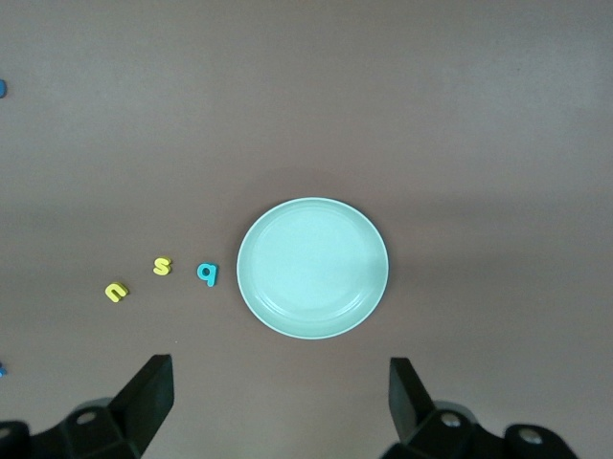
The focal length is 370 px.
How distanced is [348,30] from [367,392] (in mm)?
505

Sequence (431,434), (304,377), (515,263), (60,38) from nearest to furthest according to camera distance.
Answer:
(431,434) < (60,38) < (515,263) < (304,377)

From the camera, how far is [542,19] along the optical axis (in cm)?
43.5

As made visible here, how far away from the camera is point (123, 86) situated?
1.461ft

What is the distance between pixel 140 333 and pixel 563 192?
618mm

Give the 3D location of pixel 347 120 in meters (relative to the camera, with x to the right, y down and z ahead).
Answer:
(0.048, -0.137, 0.461)

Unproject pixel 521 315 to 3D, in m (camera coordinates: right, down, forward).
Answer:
(0.310, 0.123, 0.535)

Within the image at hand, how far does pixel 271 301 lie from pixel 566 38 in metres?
0.49

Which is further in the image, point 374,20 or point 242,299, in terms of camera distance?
point 242,299

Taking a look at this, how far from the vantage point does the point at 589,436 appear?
1.943 ft

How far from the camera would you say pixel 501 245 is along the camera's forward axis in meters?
0.51

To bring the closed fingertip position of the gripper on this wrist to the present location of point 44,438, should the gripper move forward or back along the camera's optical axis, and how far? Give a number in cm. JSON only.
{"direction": "back", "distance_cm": 5.9}

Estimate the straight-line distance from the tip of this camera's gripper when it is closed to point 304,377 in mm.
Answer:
425

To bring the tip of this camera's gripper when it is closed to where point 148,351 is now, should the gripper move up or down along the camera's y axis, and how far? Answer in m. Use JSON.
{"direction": "down", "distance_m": 0.117}

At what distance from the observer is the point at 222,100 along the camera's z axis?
452mm

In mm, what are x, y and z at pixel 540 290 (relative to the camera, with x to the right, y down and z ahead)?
(332, 85, 526)

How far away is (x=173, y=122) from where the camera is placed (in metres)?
0.46

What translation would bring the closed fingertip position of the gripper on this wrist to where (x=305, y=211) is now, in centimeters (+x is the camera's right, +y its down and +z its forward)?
(0.6, -8.5, 32.2)

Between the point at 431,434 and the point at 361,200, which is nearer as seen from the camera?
the point at 431,434

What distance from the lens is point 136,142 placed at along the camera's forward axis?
0.46m

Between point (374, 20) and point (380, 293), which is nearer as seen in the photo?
point (374, 20)

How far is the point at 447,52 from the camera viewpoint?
1.451 ft

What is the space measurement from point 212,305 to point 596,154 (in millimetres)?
552

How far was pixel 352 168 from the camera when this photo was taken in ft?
1.56

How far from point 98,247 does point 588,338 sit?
718 mm

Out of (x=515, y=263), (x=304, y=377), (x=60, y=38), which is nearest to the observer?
(x=60, y=38)

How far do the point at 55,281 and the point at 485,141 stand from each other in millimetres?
607
